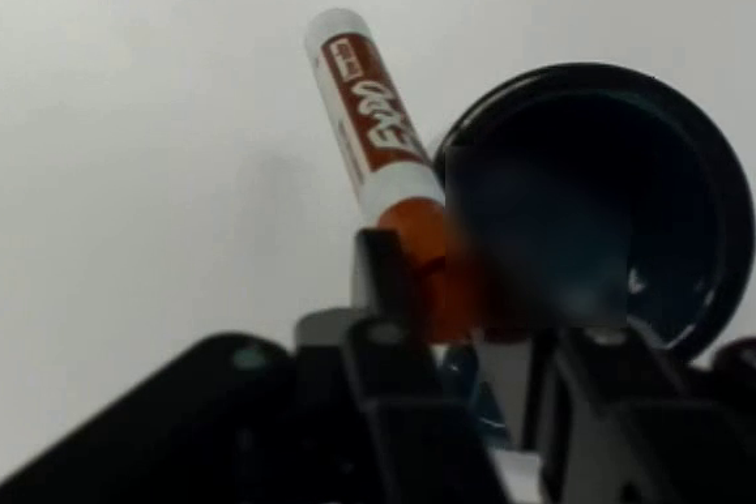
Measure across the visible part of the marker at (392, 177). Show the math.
Real size ≈ 1.7 cm
Edges: (355, 194), (432, 161)
Size in the image = √((432 − 355)² + (194 − 161)²) = 84 px
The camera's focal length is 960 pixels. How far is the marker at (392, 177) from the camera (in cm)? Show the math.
Depth = focal length × real size / size in the image = 960 × 1.7 / 84 = 19.4 cm
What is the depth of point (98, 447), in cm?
10.3
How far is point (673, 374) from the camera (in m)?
0.120
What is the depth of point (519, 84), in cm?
30.1
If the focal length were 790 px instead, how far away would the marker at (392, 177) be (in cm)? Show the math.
Depth = focal length × real size / size in the image = 790 × 1.7 / 84 = 16.0 cm
